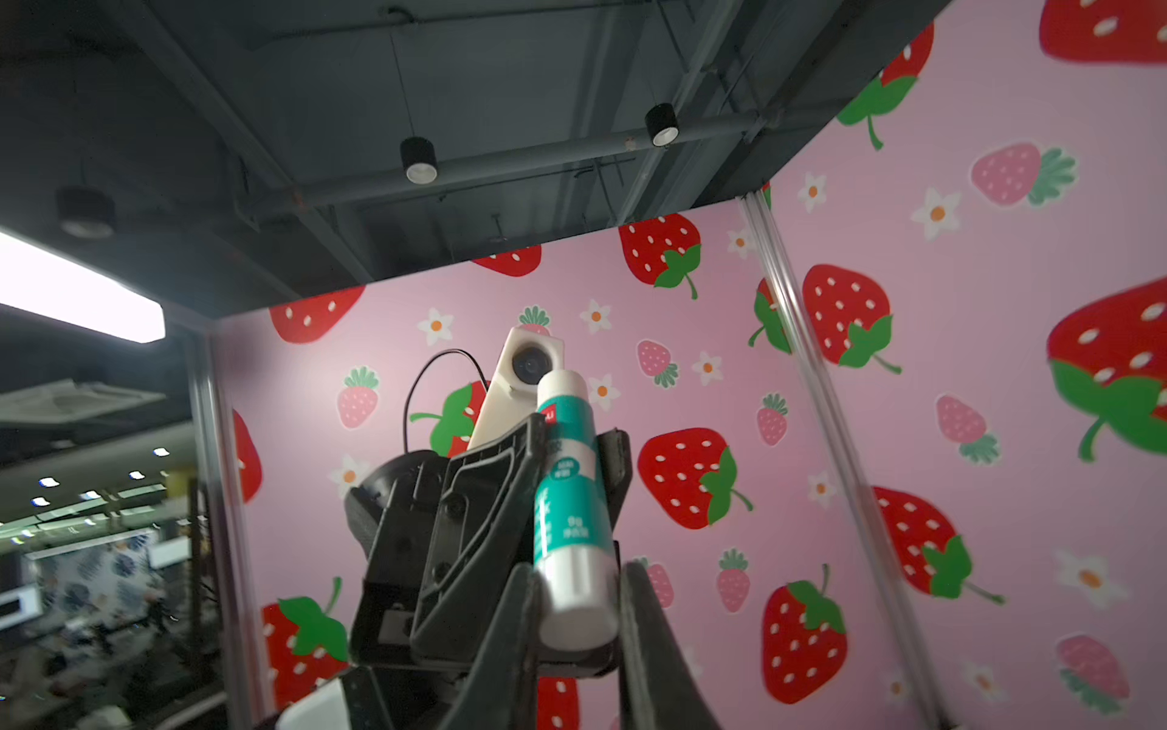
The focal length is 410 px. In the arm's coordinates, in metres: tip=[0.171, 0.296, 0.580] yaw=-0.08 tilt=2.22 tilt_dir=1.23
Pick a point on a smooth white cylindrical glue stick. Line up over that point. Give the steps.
Smooth white cylindrical glue stick: pixel (569, 506)
Where the gripper would land: (579, 591)
Offset right in the picture ≈ 0.004 m
Offset up in the picture ≈ -0.004 m
Picture right, in the arm's axes = (cos(yaw), sin(yaw)) = (cos(-0.08), sin(-0.08)) = (0.997, -0.080)
Picture up, in the arm's axes = (-sin(yaw), cos(yaw)) = (0.080, 0.997)
Move = offset right × picture right + offset up × picture up = 0.004 × (0.997, -0.080) + (-0.004) × (0.080, 0.997) = (0.004, -0.004) m
Goal = tip + move = (0.171, 0.296) + (0.004, -0.004) = (0.175, 0.292) m
Length of the move = √(0.004² + (-0.004)²) = 0.006 m
Lined up to begin with (within 0.02 m)? 0.006 < 0.02, so yes
